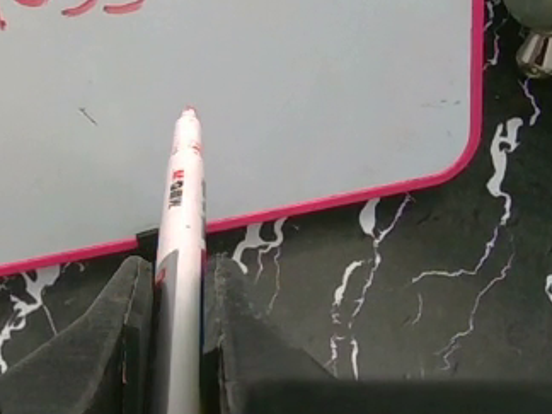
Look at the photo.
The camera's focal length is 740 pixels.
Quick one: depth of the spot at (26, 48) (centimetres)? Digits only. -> 29.6
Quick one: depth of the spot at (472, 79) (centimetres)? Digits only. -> 35.0
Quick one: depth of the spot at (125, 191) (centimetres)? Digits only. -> 33.5
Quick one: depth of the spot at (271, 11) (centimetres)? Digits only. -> 31.3
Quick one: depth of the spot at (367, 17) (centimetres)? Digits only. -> 32.5
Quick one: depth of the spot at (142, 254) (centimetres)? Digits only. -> 35.3
